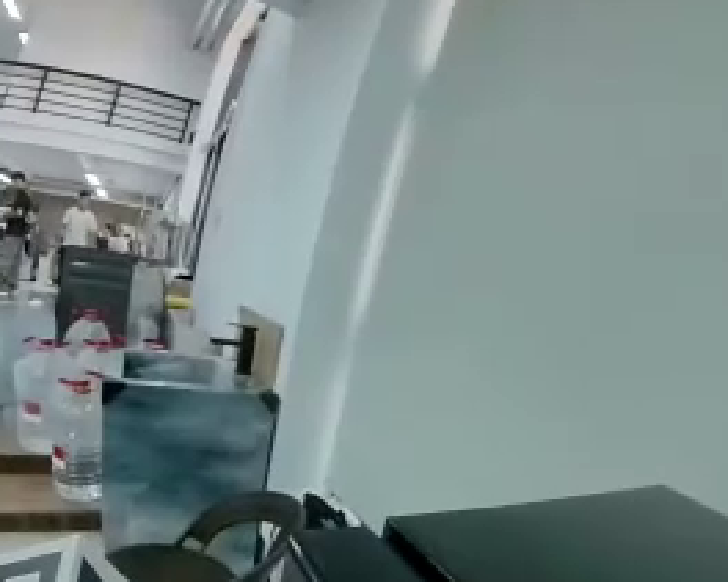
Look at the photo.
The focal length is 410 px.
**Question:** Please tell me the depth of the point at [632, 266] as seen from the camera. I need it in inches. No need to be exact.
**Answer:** 25 inches

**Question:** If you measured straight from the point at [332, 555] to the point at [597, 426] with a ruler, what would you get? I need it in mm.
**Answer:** 645 millimetres

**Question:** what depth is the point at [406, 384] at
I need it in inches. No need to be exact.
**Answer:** 43 inches

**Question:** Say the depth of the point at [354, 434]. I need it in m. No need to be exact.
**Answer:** 1.27 metres

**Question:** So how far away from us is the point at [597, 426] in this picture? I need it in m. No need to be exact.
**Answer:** 0.61 metres

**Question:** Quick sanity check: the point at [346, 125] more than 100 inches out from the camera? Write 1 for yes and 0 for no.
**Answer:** 0

